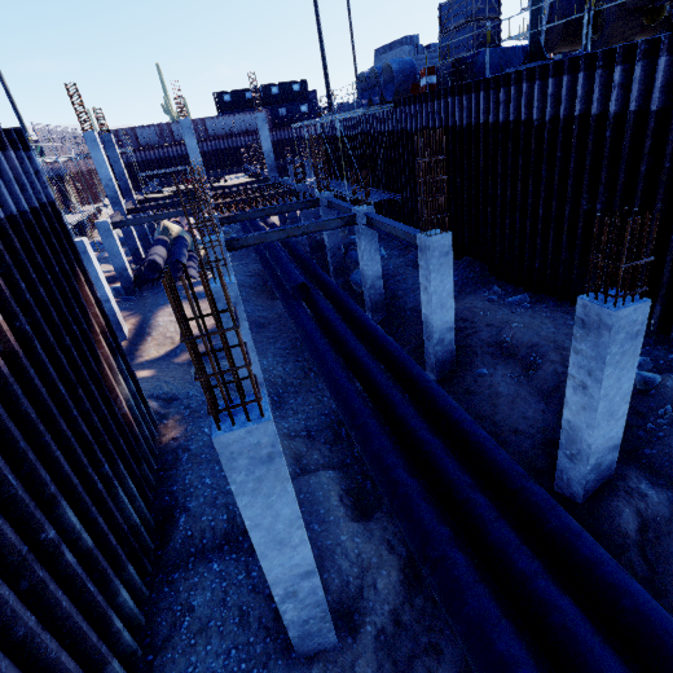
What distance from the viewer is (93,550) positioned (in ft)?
19.8

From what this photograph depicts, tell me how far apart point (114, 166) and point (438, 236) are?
27078 millimetres

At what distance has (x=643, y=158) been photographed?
8536 millimetres

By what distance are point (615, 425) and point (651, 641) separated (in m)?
2.77

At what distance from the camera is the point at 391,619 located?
6.81 meters

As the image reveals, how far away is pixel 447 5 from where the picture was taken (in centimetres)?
1507

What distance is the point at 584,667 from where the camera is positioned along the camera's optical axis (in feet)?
13.7

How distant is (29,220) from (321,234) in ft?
66.7

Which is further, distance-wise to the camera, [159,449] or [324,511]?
[159,449]

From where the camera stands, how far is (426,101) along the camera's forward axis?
53.8 feet

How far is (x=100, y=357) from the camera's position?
848cm

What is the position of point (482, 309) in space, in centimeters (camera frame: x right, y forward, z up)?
(461, 1280, 83)

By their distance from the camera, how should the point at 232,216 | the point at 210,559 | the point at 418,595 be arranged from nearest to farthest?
the point at 418,595, the point at 210,559, the point at 232,216

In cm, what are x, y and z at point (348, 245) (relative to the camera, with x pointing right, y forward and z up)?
(74, 2260, 493)

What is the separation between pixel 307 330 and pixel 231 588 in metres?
7.22

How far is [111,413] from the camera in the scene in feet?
27.5

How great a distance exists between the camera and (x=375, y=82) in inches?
877

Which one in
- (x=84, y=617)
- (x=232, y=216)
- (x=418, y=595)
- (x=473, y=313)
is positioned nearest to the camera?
(x=84, y=617)

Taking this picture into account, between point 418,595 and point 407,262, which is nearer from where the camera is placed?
point 418,595

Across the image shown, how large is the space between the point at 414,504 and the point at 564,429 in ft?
9.02

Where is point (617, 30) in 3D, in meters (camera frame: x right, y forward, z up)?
(8.08, 11.60, 8.75)

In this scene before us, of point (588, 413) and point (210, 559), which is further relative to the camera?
point (210, 559)

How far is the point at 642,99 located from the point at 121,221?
70.0 ft
